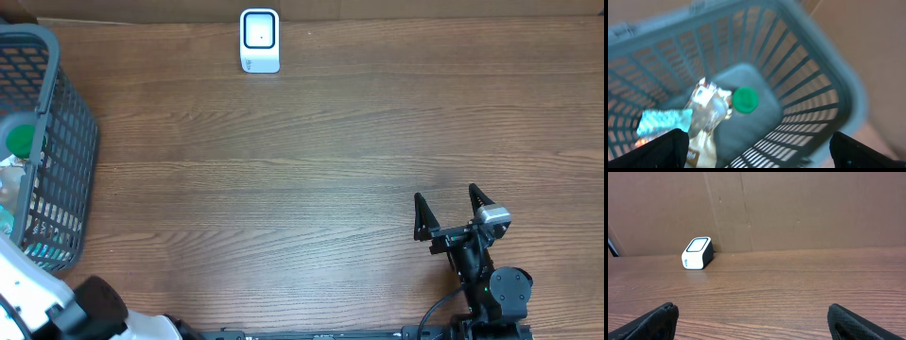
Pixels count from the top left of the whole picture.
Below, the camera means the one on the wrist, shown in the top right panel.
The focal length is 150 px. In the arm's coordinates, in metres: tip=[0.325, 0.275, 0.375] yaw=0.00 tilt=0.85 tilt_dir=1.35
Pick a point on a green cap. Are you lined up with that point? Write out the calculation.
Green cap: at (746, 100)
Where the gripper would land, going straight down: (727, 141)
Offset right in the image ≈ 0.037 m
Offset up in the image ≈ 0.098 m
Image right, in the arm's axes = (cos(yaw), sin(yaw)) = (cos(0.00), sin(0.00)) = (1.000, 0.000)
Image up, in the arm's axes = (-sin(yaw), cos(yaw)) = (0.000, 1.000)
Move = offset right · image right + offset up · image up = 0.037 · (1.000, 0.000) + 0.098 · (0.000, 1.000) = (0.037, 0.098) m
New position = tip + move = (0.325, 0.275) + (0.037, 0.098) = (0.362, 0.373) m
Length of the move = √(0.037² + 0.098²) = 0.105 m
Lined up (within 0.02 m)? 0.105 ≥ 0.02, so no
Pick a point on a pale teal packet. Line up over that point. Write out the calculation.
Pale teal packet: at (661, 122)
Where the gripper would land, going straight down: (727, 141)
Offset right in the image ≈ -0.162 m
Offset up in the image ≈ 0.042 m
Image right, in the arm's axes = (cos(yaw), sin(yaw)) = (cos(0.00), sin(0.00)) = (1.000, 0.000)
Image up, in the arm's axes = (-sin(yaw), cos(yaw)) = (0.000, 1.000)
Move = offset right · image right + offset up · image up = -0.162 · (1.000, 0.000) + 0.042 · (0.000, 1.000) = (-0.162, 0.042) m
New position = tip + move = (0.325, 0.275) + (-0.162, 0.042) = (0.163, 0.317) m
Length of the move = √((-0.162)² + 0.042²) = 0.167 m
Lined up already (within 0.02 m)? 0.167 ≥ 0.02, so no
